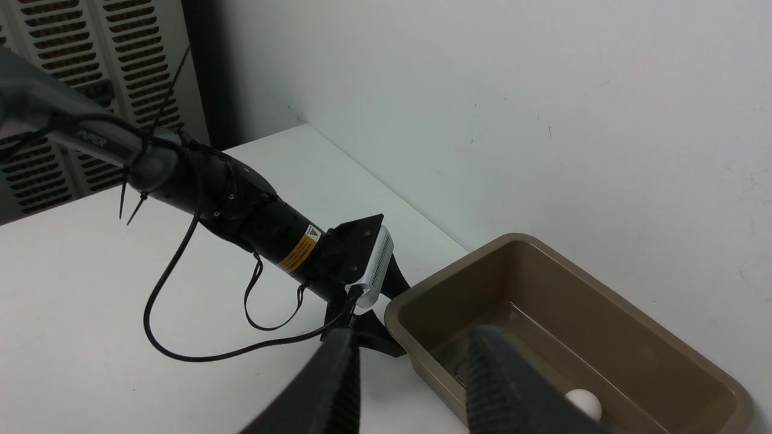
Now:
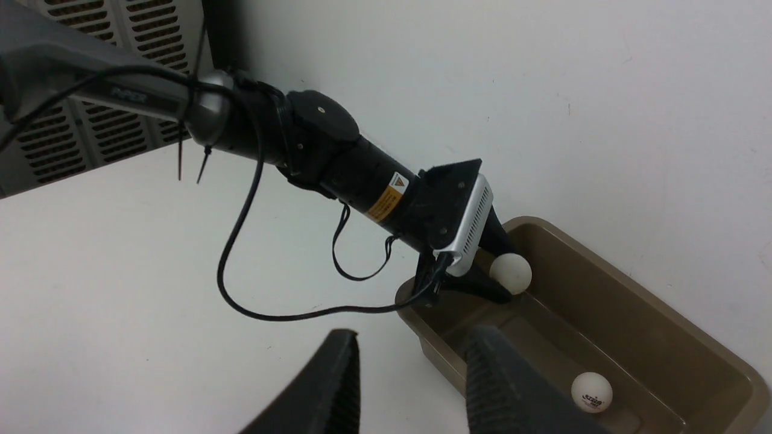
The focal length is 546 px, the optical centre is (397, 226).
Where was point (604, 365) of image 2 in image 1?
[593, 381]
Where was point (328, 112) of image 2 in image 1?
moved
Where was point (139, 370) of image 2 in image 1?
[127, 400]
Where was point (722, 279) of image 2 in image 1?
[703, 293]
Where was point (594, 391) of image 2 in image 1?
[584, 407]
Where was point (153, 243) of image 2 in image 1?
[140, 271]
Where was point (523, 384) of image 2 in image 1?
on the gripper
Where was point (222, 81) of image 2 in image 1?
moved
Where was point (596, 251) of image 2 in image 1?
[581, 268]
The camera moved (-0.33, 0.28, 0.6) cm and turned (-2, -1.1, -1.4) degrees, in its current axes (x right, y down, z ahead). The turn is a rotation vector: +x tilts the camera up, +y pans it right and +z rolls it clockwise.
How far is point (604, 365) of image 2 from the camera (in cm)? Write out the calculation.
Same point in image 1: (593, 381)
Lens distortion: small
Without the rotation = (593, 381) rotated by (2, 1.1, 1.4) degrees = (599, 366)
Parallax in x = 599 - 604 = -5 px, too small to triangulate
Estimated depth ≈ 62.8 cm
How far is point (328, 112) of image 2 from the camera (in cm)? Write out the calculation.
Same point in image 1: it moved, so can't triangulate
Estimated depth ≈ 44.4 cm
